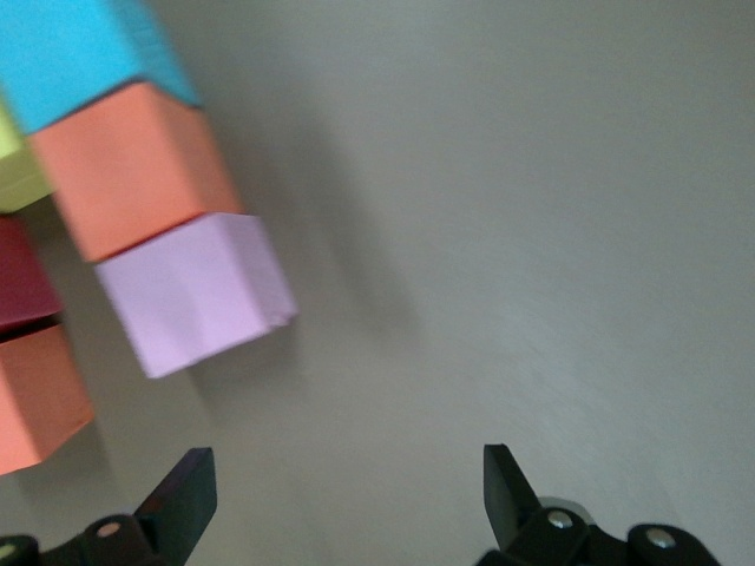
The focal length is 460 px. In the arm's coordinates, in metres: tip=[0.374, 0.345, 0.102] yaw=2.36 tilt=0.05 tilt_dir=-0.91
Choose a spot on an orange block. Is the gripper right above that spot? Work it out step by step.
Orange block: at (135, 165)
Where the gripper would land: (369, 366)
Offset right in the image ≈ -0.100 m
Offset up in the image ≈ 0.109 m
Image right, in the arm's axes = (cos(yaw), sin(yaw)) = (cos(2.36), sin(2.36)) = (-0.710, 0.704)
Image up, in the arm's axes = (-sin(yaw), cos(yaw)) = (-0.704, -0.710)
Move = offset right × image right + offset up × image up = -0.100 × (-0.710, 0.704) + 0.109 × (-0.704, -0.710) = (-0.006, -0.148) m
Goal = tip + move = (0.374, 0.345) + (-0.006, -0.148) = (0.368, 0.197) m
Length of the move = √((-0.006)² + (-0.148)²) = 0.148 m
Lined up (within 0.02 m)? 0.148 ≥ 0.02, so no
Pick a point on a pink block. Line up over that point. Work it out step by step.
Pink block: at (197, 291)
Where the gripper would land: (369, 366)
Offset right in the image ≈ -0.075 m
Offset up in the image ≈ 0.053 m
Image right, in the arm's axes = (cos(yaw), sin(yaw)) = (cos(2.36), sin(2.36)) = (-0.710, 0.704)
Image up, in the arm's axes = (-sin(yaw), cos(yaw)) = (-0.704, -0.710)
Move = offset right × image right + offset up × image up = -0.075 × (-0.710, 0.704) + 0.053 × (-0.704, -0.710) = (0.016, -0.090) m
Goal = tip + move = (0.374, 0.345) + (0.016, -0.090) = (0.390, 0.255) m
Length of the move = √(0.016² + (-0.090)²) = 0.091 m
Lined up already (within 0.02 m)? 0.091 ≥ 0.02, so no
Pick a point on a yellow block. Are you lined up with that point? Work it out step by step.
Yellow block: at (25, 185)
Where the gripper would land: (369, 366)
Offset right in the image ≈ -0.182 m
Offset up in the image ≈ 0.105 m
Image right, in the arm's axes = (cos(yaw), sin(yaw)) = (cos(2.36), sin(2.36)) = (-0.710, 0.704)
Image up, in the arm's axes = (-sin(yaw), cos(yaw)) = (-0.704, -0.710)
Move = offset right × image right + offset up × image up = -0.182 × (-0.710, 0.704) + 0.105 × (-0.704, -0.710) = (0.055, -0.203) m
Goal = tip + move = (0.374, 0.345) + (0.055, -0.203) = (0.429, 0.142) m
Length of the move = √(0.055² + (-0.203)²) = 0.210 m
Lined up (within 0.02 m)? 0.210 ≥ 0.02, so no
